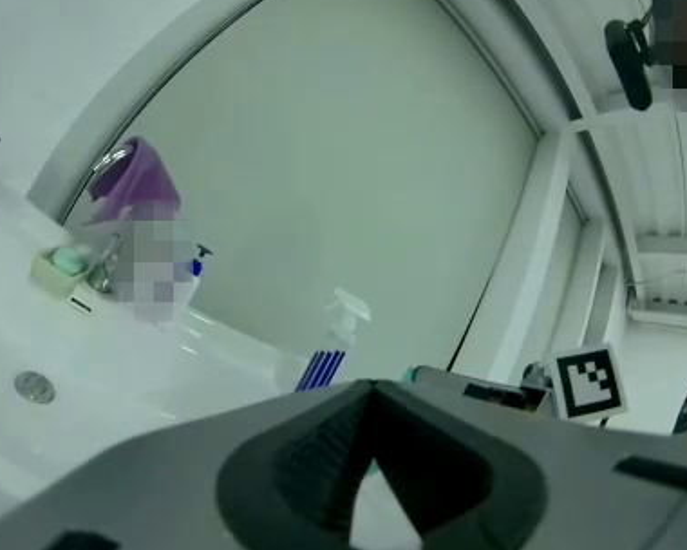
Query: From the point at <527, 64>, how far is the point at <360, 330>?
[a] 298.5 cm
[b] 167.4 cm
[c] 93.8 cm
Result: [b] 167.4 cm
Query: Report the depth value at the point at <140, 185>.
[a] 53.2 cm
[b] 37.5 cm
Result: [b] 37.5 cm
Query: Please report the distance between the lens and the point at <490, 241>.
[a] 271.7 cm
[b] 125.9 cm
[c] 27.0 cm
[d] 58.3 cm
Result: [b] 125.9 cm
